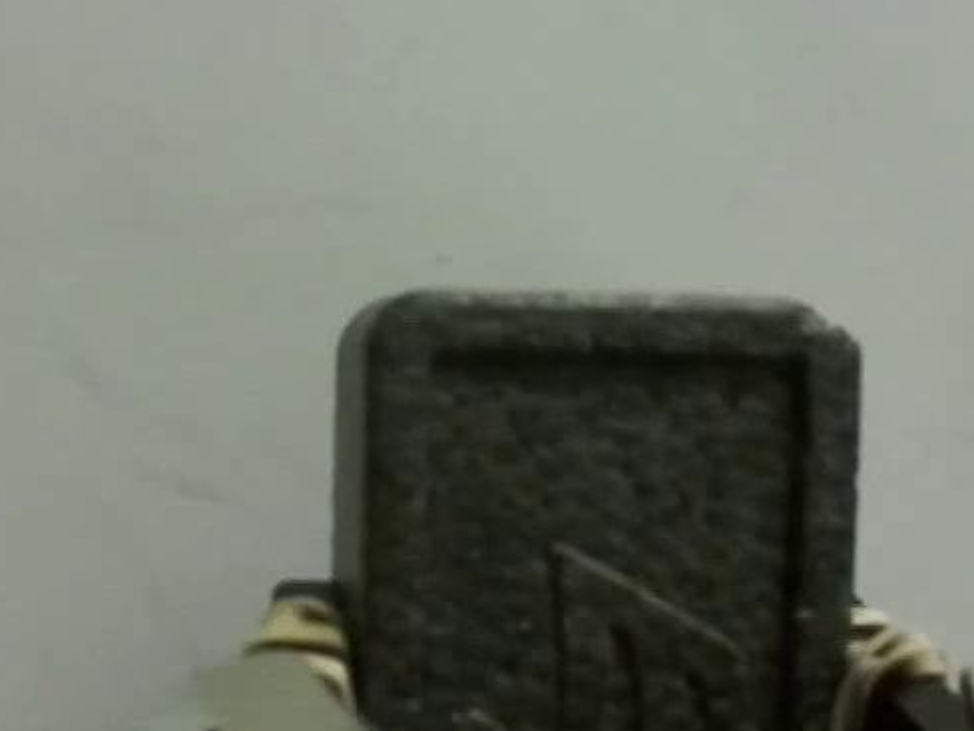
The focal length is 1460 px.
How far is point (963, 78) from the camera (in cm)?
20.9
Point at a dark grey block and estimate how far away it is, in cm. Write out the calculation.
Location: (598, 445)
Edge pixels: (353, 628), (841, 645)
Apparent size = √((841 − 353)² + (645 − 628)²) = 488 px
True size ≈ 4.7 cm
Depth = focal length × true size ÷ apparent size = 1460 × 4.7 ÷ 488 = 14.1 cm
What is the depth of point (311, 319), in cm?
20.8
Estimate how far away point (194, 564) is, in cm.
21.3
